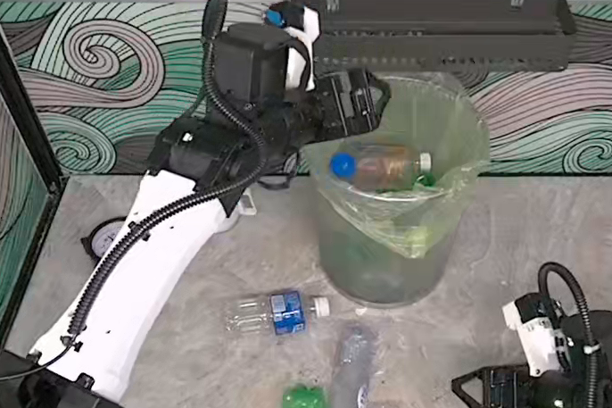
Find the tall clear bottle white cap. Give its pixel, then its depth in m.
(359, 351), 0.983 m
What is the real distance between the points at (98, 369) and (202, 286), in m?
0.620
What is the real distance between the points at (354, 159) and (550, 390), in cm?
36.4
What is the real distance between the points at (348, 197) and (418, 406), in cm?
32.9
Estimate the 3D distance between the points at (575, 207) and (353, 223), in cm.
52.1
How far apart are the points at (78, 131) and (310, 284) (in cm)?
52.7
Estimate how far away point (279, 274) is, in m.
1.093
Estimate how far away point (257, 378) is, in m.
0.973
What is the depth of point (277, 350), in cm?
100.2
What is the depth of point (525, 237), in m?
1.147
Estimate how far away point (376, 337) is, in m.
1.013
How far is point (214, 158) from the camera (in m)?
0.533
